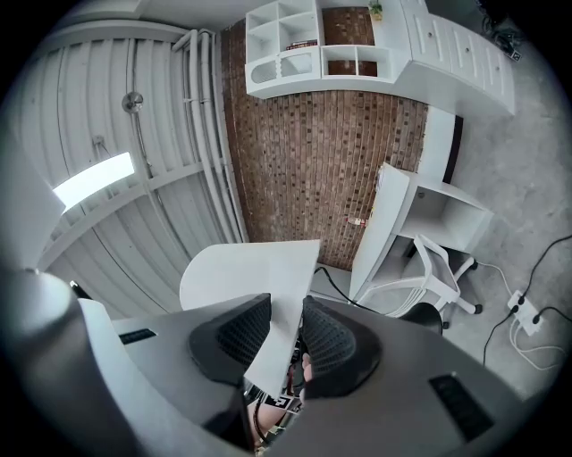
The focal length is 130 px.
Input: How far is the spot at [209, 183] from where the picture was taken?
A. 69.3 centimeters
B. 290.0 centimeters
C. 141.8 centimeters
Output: C
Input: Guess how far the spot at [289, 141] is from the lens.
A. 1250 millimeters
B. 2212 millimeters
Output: A
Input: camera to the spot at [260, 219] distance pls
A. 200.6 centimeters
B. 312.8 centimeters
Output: A
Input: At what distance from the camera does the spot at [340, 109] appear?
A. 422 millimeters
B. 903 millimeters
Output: B
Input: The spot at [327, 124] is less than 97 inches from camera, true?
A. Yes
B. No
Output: A
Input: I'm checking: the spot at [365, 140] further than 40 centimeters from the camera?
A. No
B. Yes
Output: B
